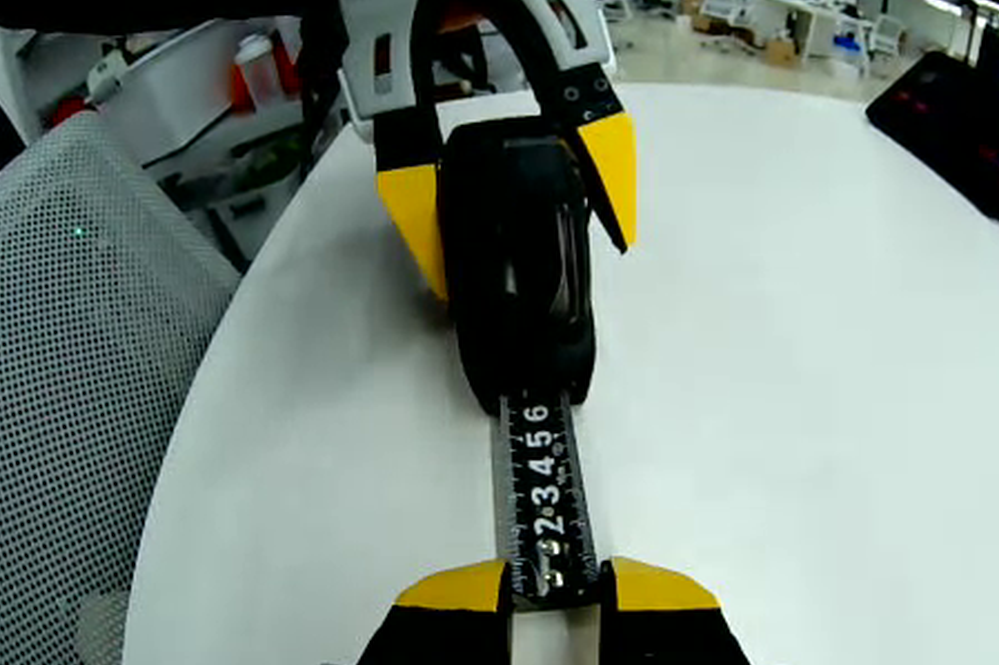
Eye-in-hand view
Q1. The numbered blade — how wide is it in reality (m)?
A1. 0.024m

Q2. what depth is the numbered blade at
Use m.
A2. 0.118m

